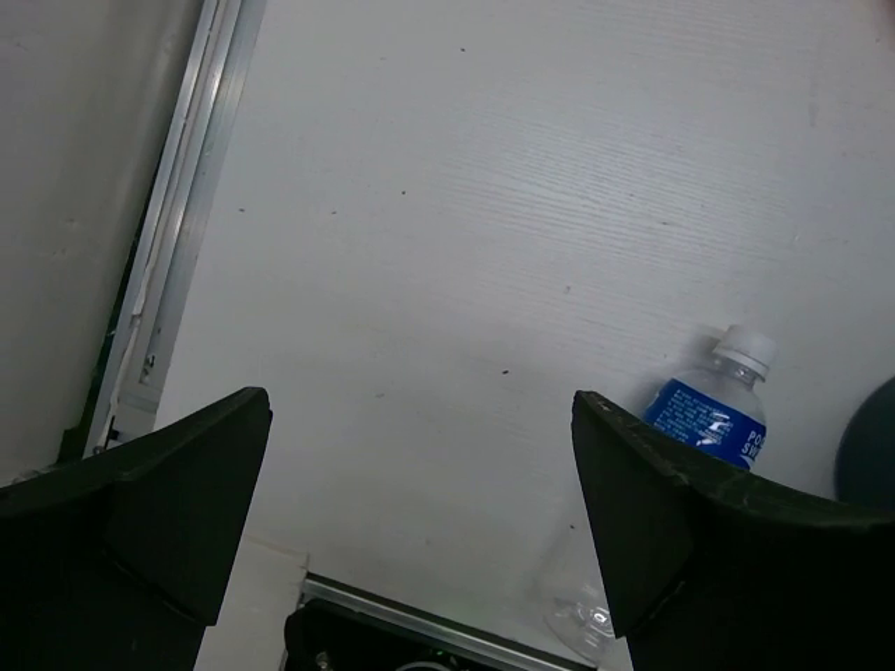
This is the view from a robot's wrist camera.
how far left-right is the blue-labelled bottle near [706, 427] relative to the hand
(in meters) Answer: right: 0.150m
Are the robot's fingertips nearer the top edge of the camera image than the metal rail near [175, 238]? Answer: no
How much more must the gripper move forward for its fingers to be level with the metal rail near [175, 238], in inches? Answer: 9.3in
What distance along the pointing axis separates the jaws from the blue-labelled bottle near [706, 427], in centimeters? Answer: 7.0cm
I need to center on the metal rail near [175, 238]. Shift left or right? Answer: left
